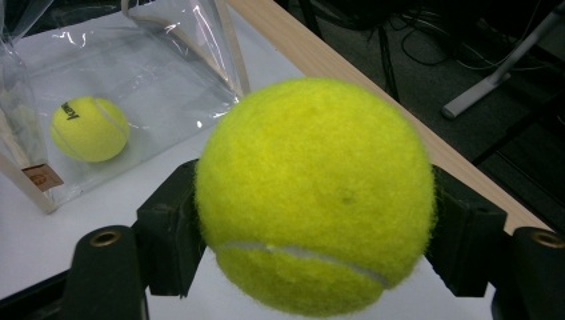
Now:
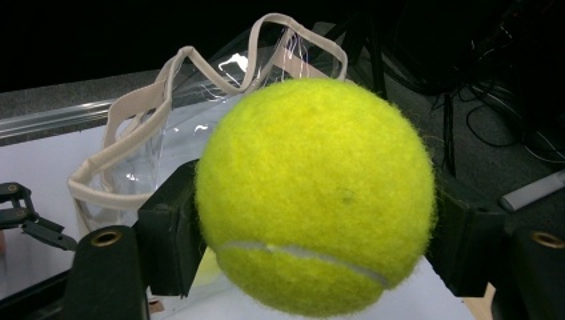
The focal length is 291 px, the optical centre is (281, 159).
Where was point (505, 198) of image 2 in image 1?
[445, 107]
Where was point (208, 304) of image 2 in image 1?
[119, 181]
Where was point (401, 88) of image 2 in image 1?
[336, 28]
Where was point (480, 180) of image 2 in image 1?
[422, 97]
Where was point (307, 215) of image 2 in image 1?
moved
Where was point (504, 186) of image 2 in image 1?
[443, 98]
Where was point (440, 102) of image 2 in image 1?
[374, 34]
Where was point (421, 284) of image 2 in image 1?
hidden
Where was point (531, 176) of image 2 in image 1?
[465, 85]
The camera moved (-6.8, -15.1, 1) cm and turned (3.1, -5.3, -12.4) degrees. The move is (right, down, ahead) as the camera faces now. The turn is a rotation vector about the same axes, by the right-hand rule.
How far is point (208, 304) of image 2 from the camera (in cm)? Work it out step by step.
Match in image 1: (119, 181)
Lens distortion: small
With the camera's turn undone = (119, 181) rotated by (-3.1, 5.3, 12.4) degrees = (150, 164)
Parallax in y = 164 - 304 = -140 px
Pixels from centre = 164 - 159 = 5 px
Depth = (focal length × move down - pixels from centre × move ahead) / parallax = (291 × (-15.1) - 5 × 1) / (-140) = (-4394.1 - 5) / (-140) = -4399.1 / (-140) = 31.4 cm
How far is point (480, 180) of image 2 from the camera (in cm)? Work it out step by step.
Match in image 1: (422, 97)
Lens distortion: small
With the camera's turn undone = (422, 97) rotated by (-3.1, 5.3, 12.4) degrees = (465, 146)
Parallax in y = 146 - 180 = -34 px
Pixels from centre = 146 - 159 = -13 px
Depth = (focal length × move down - pixels from centre × move ahead) / parallax = (291 × (-15.1) - (-13) × 1) / (-34) = (-4394.1 - (-13)) / (-34) = -4381.1 / (-34) = 128.9 cm
